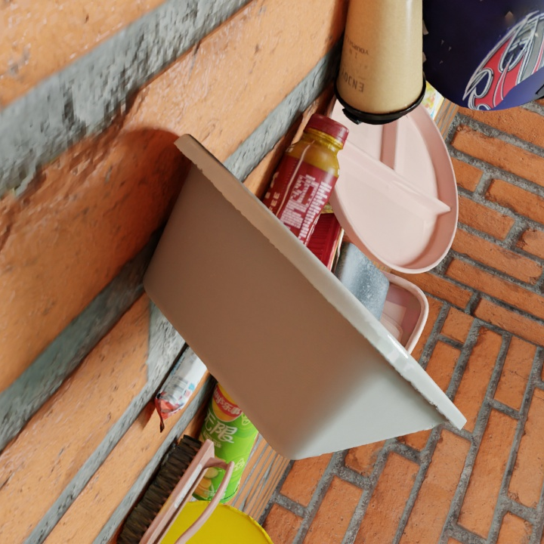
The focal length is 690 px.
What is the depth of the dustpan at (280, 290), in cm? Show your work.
Edge pixels: (179, 136), (458, 428)
Real span across the view ~ 26.6 cm
Span in the image = sqrt((458 - 179)**2 + (428 - 136)**2) = 404 px
Depth = focal length * real span / span in the image = 690 * 26.6 / 404 = 45.4 cm
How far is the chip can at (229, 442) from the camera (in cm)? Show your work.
Edge pixels: (231, 398), (198, 499)
Real span across the view ~ 13.0 cm
Span in the image = sqrt((231 - 198)**2 + (499 - 398)**2) = 106 px
Depth = focal length * real span / span in the image = 690 * 13.0 / 106 = 84.6 cm
